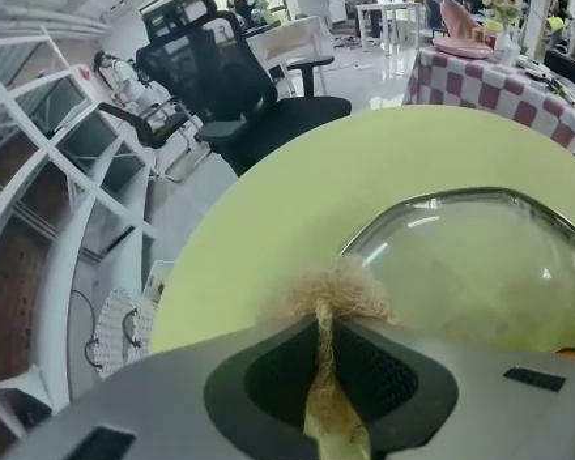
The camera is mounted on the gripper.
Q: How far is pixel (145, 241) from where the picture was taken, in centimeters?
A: Roughly 152.6 centimeters from the viewpoint.
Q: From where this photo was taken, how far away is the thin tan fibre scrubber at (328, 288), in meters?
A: Somewhere near 0.111 meters.
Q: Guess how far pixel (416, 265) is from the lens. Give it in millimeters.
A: Approximately 124 millimeters.
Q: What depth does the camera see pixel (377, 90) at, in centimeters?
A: 168.7 centimeters or so.
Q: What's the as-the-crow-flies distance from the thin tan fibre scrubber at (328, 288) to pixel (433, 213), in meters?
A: I get 0.109 meters.
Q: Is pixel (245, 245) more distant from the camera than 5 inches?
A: Yes
